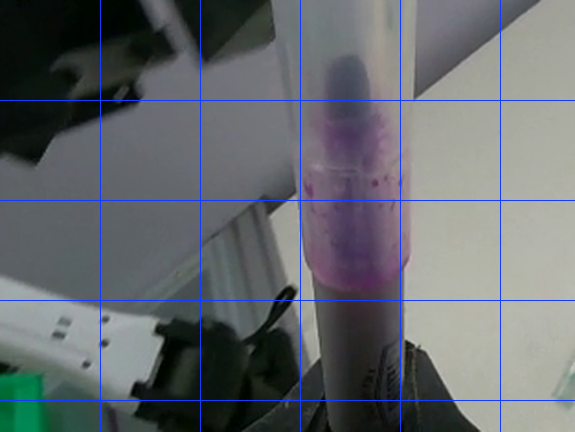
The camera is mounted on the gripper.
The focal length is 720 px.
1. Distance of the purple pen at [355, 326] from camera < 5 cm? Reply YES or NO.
NO
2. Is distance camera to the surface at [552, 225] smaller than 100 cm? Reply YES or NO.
YES
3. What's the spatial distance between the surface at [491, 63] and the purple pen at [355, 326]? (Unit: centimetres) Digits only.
68.2
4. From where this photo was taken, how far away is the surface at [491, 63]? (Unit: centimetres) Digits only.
71.9
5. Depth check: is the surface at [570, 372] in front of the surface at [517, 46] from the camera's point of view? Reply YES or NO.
YES
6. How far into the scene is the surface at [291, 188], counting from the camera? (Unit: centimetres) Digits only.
84.7
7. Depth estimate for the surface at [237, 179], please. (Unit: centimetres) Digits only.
82.7
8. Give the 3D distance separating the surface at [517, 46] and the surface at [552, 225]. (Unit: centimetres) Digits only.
23.0
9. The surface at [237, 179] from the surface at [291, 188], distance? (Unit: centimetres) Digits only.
6.3
